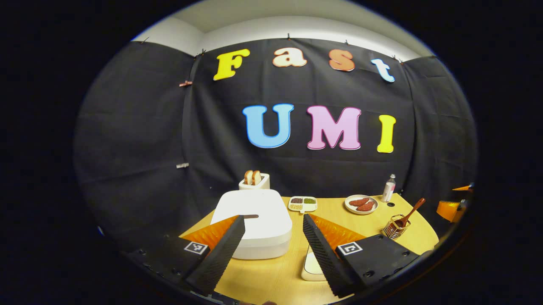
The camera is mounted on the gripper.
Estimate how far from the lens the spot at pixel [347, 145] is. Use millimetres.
731 millimetres
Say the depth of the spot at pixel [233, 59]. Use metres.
0.754 metres
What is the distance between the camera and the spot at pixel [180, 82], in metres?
0.722 metres
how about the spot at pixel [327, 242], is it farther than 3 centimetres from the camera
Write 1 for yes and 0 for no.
1
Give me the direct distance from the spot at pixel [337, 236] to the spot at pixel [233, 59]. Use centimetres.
117.9 centimetres
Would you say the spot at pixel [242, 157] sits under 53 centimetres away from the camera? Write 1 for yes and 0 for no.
0
